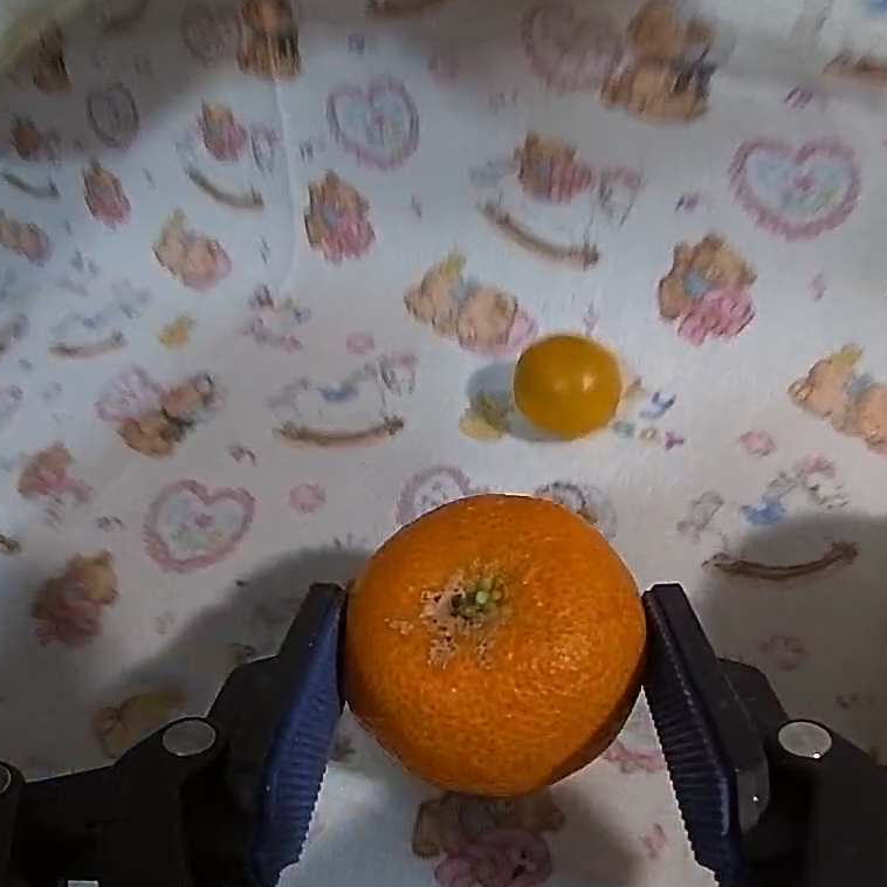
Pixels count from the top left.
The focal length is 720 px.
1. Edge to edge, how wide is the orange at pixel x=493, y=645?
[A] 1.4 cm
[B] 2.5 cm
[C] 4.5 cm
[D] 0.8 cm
C
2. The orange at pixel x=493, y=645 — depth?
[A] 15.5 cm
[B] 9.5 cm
B
